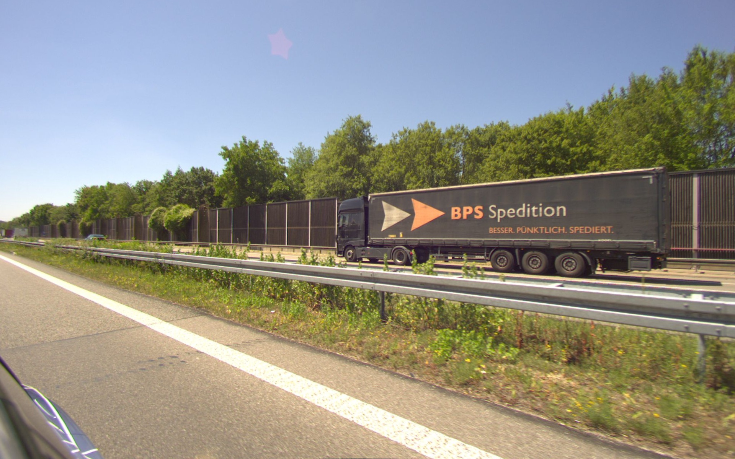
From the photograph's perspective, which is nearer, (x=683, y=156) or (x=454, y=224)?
(x=454, y=224)

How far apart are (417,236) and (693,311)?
53.9 feet

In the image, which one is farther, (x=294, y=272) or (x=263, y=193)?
(x=263, y=193)

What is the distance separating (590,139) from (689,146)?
15.5 feet

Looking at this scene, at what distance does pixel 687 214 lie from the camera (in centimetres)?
1263

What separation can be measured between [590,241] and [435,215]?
6.97m

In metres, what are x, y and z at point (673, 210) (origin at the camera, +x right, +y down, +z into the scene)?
(10.50, -0.58, 12.85)

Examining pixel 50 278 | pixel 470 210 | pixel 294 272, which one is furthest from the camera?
pixel 470 210

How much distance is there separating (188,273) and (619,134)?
25308 millimetres

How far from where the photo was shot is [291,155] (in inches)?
2118

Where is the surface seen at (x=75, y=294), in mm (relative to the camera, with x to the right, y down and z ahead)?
(-6873, 1556, 9183)

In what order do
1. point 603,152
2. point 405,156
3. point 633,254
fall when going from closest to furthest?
1. point 633,254
2. point 603,152
3. point 405,156

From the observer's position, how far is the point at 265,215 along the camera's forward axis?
147 feet

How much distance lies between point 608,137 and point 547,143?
3378 mm

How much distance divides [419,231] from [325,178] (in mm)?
20951

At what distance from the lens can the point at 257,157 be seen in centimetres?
4833

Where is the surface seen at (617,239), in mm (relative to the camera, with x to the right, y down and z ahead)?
(9298, 404, 13890)

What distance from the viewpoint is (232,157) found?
153ft

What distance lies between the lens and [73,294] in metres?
9.34

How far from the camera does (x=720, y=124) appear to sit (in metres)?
19.7

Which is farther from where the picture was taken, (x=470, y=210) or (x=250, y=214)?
(x=250, y=214)

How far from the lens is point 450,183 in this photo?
104ft

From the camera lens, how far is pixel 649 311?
3.66 metres
